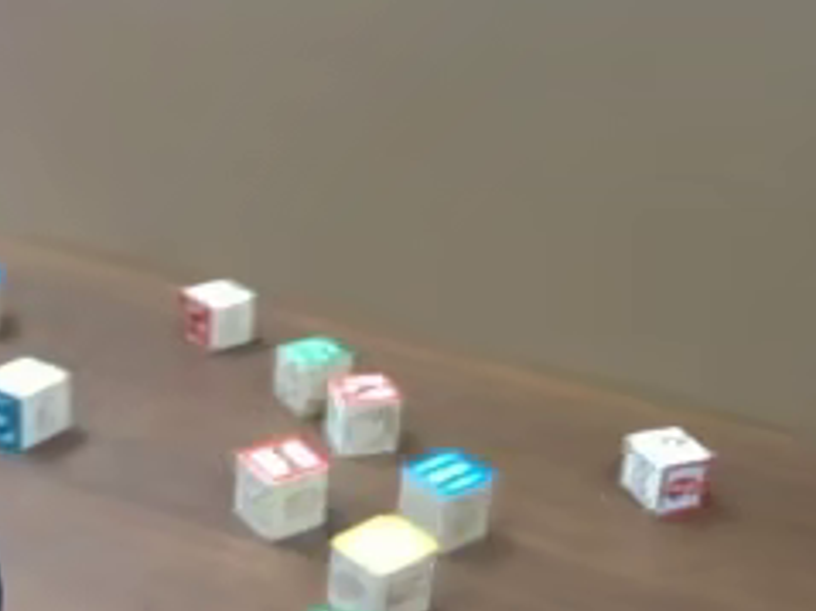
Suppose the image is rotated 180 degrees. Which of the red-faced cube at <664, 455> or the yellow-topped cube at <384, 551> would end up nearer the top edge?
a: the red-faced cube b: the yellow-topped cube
b: the yellow-topped cube

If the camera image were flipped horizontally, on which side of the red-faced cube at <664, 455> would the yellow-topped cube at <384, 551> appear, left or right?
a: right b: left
a: right

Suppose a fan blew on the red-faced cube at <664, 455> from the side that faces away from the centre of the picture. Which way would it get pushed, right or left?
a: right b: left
b: left

